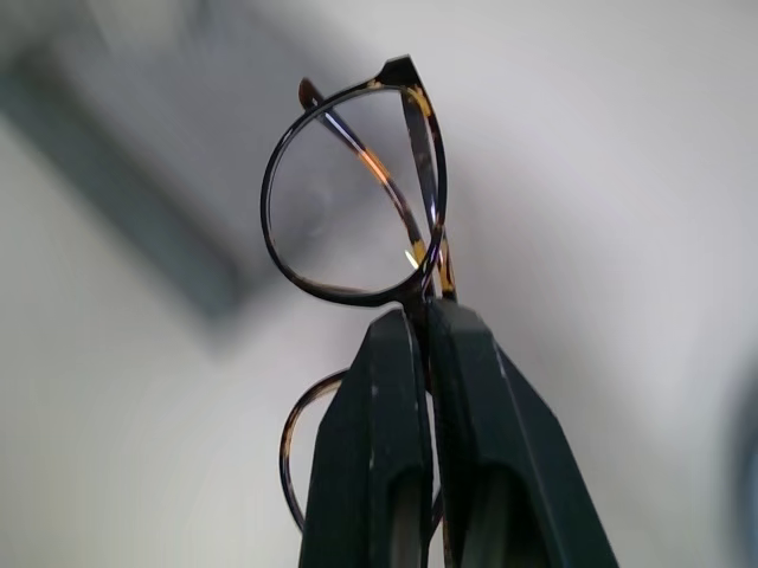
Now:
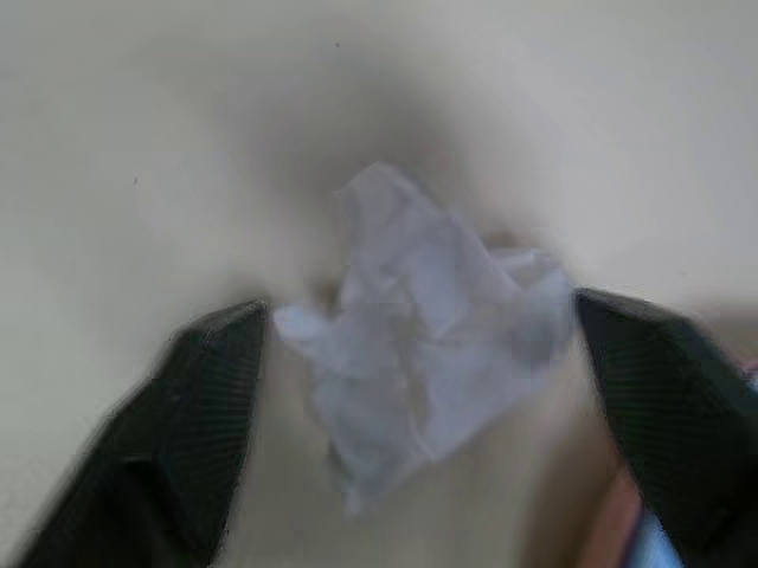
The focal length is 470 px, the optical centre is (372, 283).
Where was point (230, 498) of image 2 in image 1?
on the gripper
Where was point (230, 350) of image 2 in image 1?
on the gripper
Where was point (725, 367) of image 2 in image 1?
on the gripper
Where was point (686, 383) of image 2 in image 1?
on the gripper
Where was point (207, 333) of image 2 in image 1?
on the gripper
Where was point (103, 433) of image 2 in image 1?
on the gripper
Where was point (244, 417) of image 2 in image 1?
on the gripper
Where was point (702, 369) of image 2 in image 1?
on the gripper
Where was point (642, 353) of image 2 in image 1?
on the gripper
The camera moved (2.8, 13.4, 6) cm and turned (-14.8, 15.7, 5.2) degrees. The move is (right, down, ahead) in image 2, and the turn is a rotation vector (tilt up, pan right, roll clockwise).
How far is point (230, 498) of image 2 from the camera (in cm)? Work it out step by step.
Same point in image 1: it moves with the camera, so can't triangulate
Estimated depth: about 7.6 cm
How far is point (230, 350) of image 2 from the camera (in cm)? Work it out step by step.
Same point in image 1: it moves with the camera, so can't triangulate
Estimated depth: about 7.8 cm
